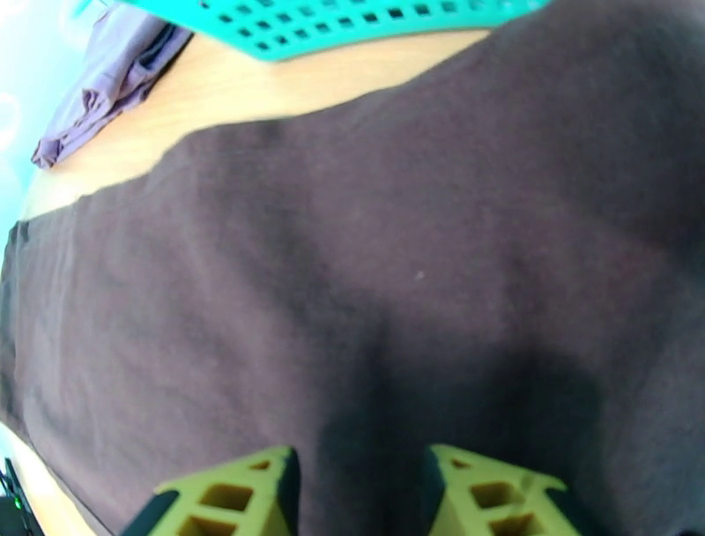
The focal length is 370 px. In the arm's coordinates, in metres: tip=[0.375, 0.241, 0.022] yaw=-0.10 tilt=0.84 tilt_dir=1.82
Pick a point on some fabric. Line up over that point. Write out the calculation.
Fabric: pixel (456, 256)
Spot straight below the gripper: (374, 459)
Gap right in the image ~ 0.025 m
Gap up in the image ~ 0.054 m
Image right, in the arm's axes = (cos(yaw), sin(yaw)) = (cos(-0.10), sin(-0.10)) = (0.995, -0.100)
Image up, in the arm's axes = (-sin(yaw), cos(yaw)) = (0.100, 0.995)
Move = gap right * image right + gap up * image up = 0.025 * (0.995, -0.100) + 0.054 * (0.100, 0.995) = (0.030, 0.051) m
Target = tip + move = (0.375, 0.241) + (0.030, 0.051) = (0.405, 0.292) m
Length of the move = sqrt(0.030**2 + 0.051**2) = 0.059 m
Lined up to begin with (within 0.02 m)? 0.059 >= 0.02, so no
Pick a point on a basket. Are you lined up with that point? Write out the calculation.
Basket: pixel (275, 30)
Spot straight below the gripper: (374, 459)
Gap right in the image ~ -0.033 m
Gap up in the image ~ 0.158 m
Image right, in the arm's axes = (cos(yaw), sin(yaw)) = (cos(-0.10), sin(-0.10)) = (0.995, -0.100)
Image up, in the arm's axes = (-sin(yaw), cos(yaw)) = (0.100, 0.995)
Move = gap right * image right + gap up * image up = -0.033 * (0.995, -0.100) + 0.158 * (0.100, 0.995) = (-0.017, 0.161) m
Target = tip + move = (0.375, 0.241) + (-0.017, 0.161) = (0.358, 0.402) m
Length of the move = sqrt((-0.017)**2 + 0.161**2) = 0.162 m
Lined up (within 0.02 m)? 0.162 >= 0.02, so no
